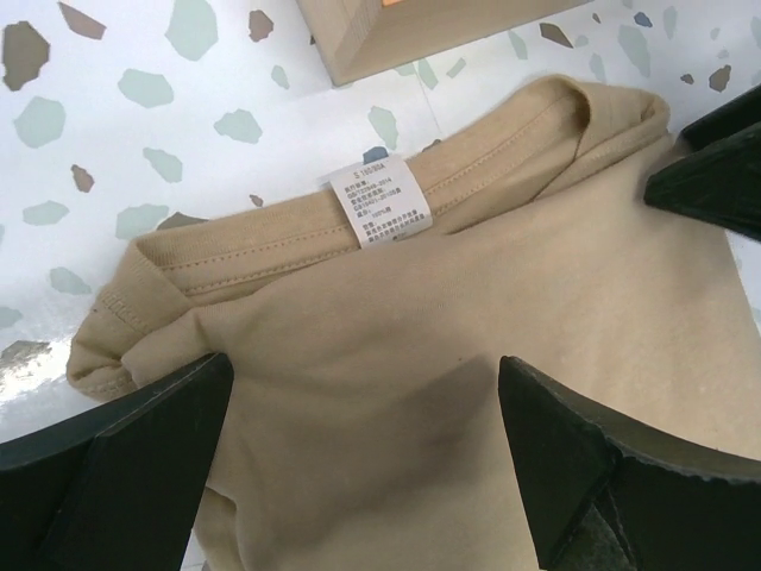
(1) Estimate the camera-relative 3D coordinates of the label. Units: cm. Axes: x right, y down, z forward.
Solution: (-0.2, -3.3, 16.6)
